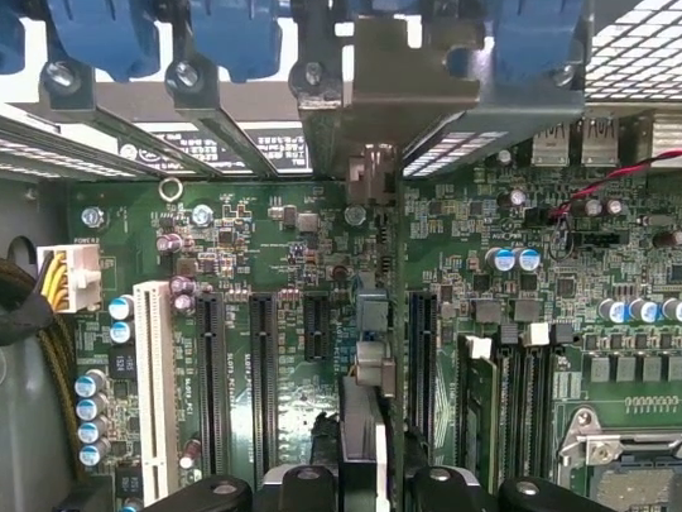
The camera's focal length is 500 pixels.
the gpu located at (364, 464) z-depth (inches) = 4.4
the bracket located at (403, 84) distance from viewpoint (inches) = 3.0
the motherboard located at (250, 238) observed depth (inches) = 7.5
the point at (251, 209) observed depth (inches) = 7.5
